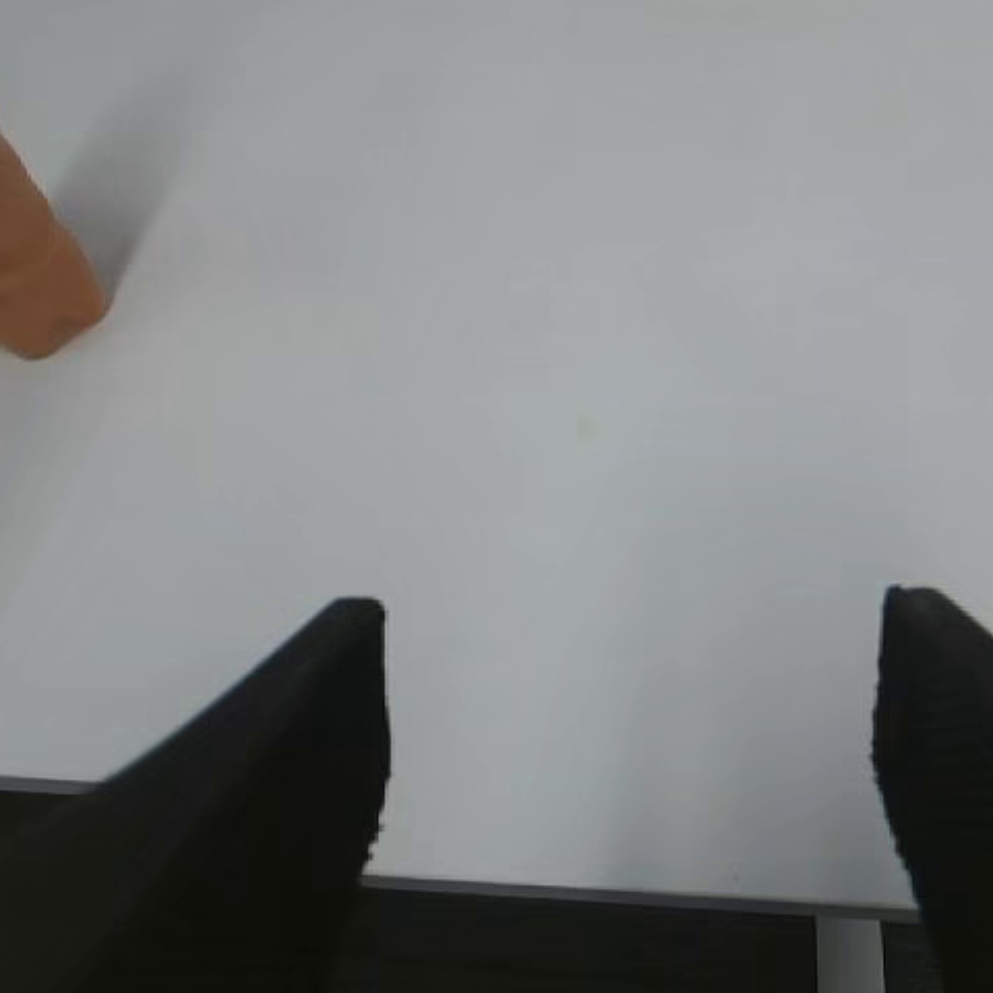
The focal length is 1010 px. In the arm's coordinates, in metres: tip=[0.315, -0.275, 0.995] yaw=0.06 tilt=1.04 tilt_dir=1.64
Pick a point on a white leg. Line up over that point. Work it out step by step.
White leg: pixel (847, 942)
Going straight down, the gripper lands at: (639, 981)
Gap right in the image ≈ 0.070 m
Gap up in the image ≈ 0.015 m
Image right, in the arm's axes = (cos(yaw), sin(yaw)) = (cos(0.06), sin(0.06)) = (0.998, 0.060)
Image up, in the arm's axes = (-sin(yaw), cos(yaw)) = (-0.060, 0.998)
Move = gap right · image right + gap up · image up = 0.070 · (0.998, 0.060) + 0.015 · (-0.060, 0.998) = (0.069, 0.019) m
Target = tip + move = (0.315, -0.275) + (0.069, 0.019) = (0.384, -0.256) m
Length of the move = √(0.069² + 0.019²) = 0.072 m
Lined up before the move (within 0.02 m)? 0.072 ≥ 0.02, so no
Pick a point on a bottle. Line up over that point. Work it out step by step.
Bottle: pixel (44, 298)
Going straight down, the gripper lands at: (639, 981)
Gap right in the image ≈ -0.232 m
Gap up in the image ≈ 0.241 m
Image right, in the arm's axes = (cos(yaw), sin(yaw)) = (cos(0.06), sin(0.06)) = (0.998, 0.060)
Image up, in the arm's axes = (-sin(yaw), cos(yaw)) = (-0.060, 0.998)
Move = gap right · image right + gap up · image up = -0.232 · (0.998, 0.060) + 0.241 · (-0.060, 0.998) = (-0.246, 0.227) m
Target = tip + move = (0.315, -0.275) + (-0.246, 0.227) = (0.069, -0.048) m
Length of the move = √((-0.246)² + 0.227²) = 0.335 m
Lined up before the move (within 0.02 m)? 0.335 ≥ 0.02, so no
